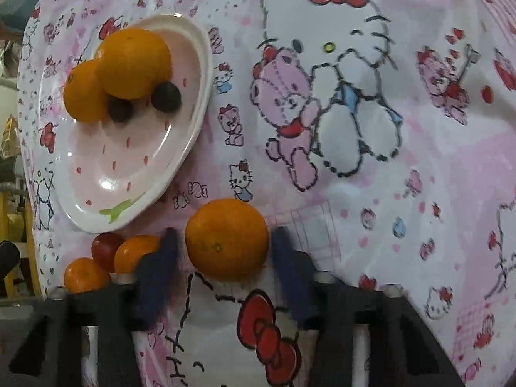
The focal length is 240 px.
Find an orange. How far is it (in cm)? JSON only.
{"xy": [227, 236], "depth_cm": 10.6}
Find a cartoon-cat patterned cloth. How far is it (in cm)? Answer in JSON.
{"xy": [374, 112], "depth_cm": 10.1}
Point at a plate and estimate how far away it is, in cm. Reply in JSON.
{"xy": [111, 169], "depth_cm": 19.5}
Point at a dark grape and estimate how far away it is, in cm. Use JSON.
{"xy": [165, 96], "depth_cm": 16.2}
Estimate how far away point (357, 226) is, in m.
0.098
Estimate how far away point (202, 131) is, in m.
0.152
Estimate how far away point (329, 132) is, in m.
0.107
